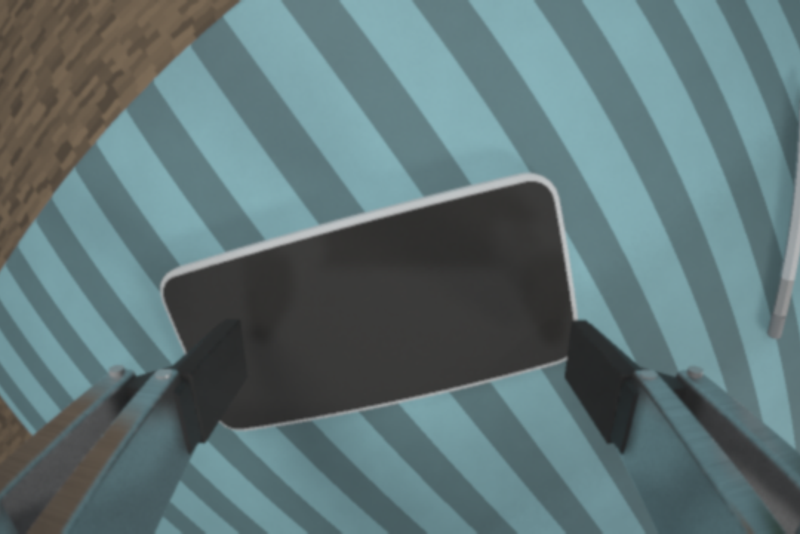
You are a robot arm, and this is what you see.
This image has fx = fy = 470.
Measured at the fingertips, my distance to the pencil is 17 cm.
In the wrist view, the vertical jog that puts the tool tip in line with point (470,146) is 7 cm up.
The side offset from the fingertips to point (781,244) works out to 17 cm to the right.
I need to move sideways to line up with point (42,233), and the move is 16 cm to the left.
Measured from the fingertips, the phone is 2 cm away.
